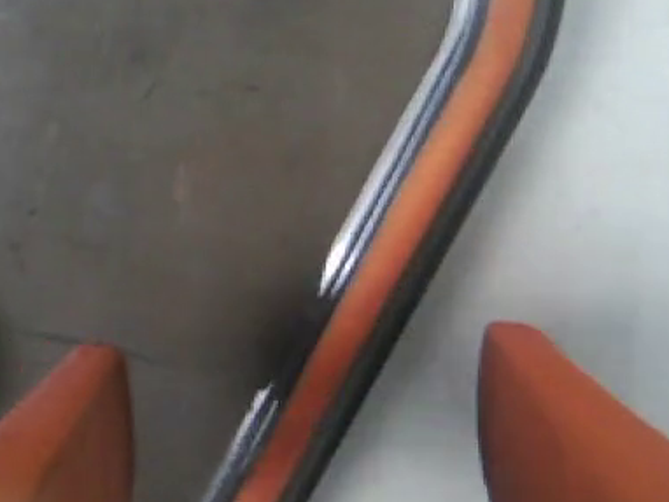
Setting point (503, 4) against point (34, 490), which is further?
point (503, 4)

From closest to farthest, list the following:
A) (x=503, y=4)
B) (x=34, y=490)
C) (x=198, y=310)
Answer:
(x=34, y=490)
(x=503, y=4)
(x=198, y=310)

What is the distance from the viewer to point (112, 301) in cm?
14.8

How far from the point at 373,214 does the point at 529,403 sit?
4.8 cm

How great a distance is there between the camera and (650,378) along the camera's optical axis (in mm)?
151

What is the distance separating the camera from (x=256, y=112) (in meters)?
0.14

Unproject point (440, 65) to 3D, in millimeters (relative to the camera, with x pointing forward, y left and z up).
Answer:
(134, -17, 29)

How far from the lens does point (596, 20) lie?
135 millimetres

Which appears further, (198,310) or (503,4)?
(198,310)

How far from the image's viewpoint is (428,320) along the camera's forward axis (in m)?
0.15

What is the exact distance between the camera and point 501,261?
0.15m

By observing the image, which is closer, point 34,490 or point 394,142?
point 34,490

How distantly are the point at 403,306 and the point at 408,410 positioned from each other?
26 millimetres

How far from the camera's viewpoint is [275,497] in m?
0.14

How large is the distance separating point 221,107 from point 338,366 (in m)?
0.04

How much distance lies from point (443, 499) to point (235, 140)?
0.241 ft

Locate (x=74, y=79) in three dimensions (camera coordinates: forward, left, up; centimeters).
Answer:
(13.7, 4.2, 2.8)

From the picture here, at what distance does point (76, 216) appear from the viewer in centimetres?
14.4

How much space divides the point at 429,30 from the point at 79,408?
76mm

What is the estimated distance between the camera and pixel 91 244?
14.5 centimetres

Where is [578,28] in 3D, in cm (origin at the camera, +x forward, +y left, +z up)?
(13.5, -3.8, 3.5)

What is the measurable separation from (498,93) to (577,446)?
2.29 inches

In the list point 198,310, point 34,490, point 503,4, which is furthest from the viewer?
point 198,310
